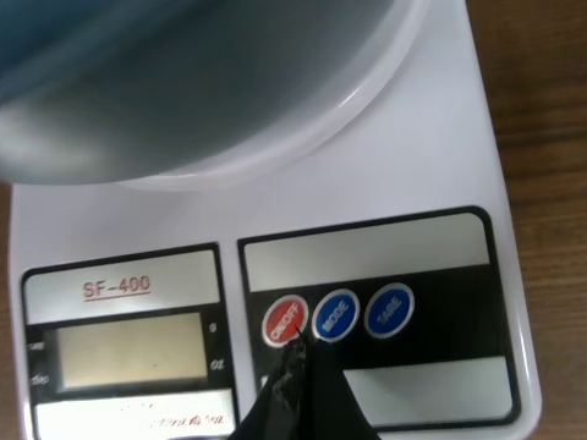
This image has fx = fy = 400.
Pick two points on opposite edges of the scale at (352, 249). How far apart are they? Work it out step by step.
Physical size: about 15.2 cm
Opposite edges: (10, 297), (509, 214)
Size in the image = sqrt((509 - 10)^2 + (297 - 214)^2) = 506 px
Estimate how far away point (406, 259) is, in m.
0.105
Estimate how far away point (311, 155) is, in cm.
11.2
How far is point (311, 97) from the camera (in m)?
0.105
